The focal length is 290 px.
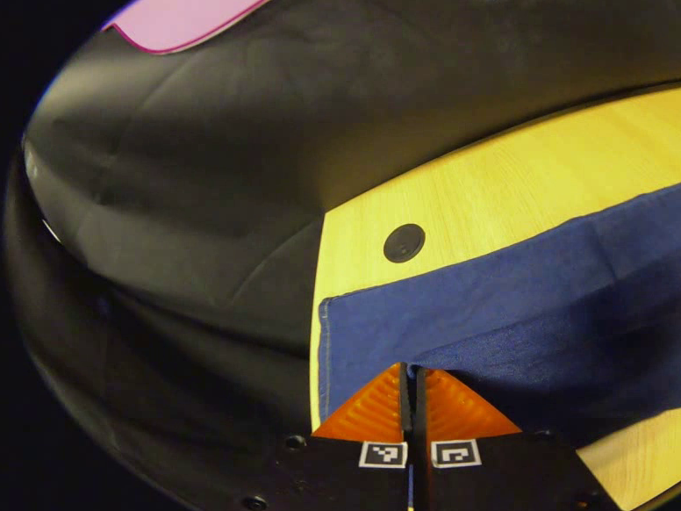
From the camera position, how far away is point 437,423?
7.4cm

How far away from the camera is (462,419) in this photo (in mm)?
73

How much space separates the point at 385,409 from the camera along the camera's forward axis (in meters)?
0.09

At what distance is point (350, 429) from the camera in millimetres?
78

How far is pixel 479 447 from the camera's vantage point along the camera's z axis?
0.174 feet

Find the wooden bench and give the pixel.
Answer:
[521, 181]

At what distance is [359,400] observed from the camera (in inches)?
3.79

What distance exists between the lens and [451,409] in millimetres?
81

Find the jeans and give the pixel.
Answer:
[556,295]

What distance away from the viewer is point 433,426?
0.240 ft
